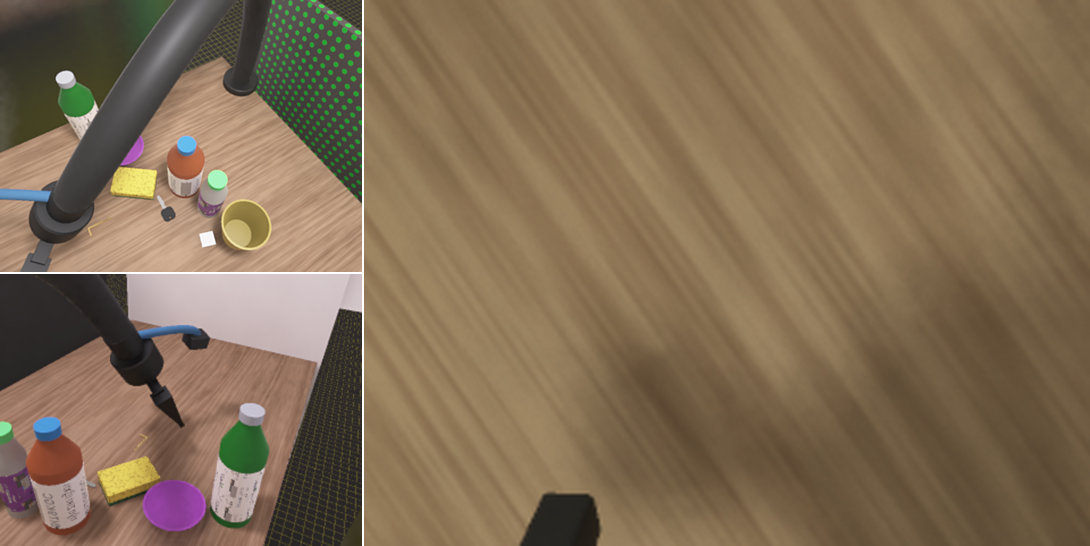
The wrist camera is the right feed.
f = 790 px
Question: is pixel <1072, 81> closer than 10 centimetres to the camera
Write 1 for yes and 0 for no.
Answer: 0

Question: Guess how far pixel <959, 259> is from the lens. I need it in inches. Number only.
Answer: 6.3

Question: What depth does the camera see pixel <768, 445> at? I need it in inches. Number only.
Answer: 6.8

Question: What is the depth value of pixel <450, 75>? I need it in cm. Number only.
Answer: 20.1

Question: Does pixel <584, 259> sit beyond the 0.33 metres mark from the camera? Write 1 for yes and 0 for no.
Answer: 0

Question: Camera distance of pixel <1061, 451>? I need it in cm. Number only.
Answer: 15.2

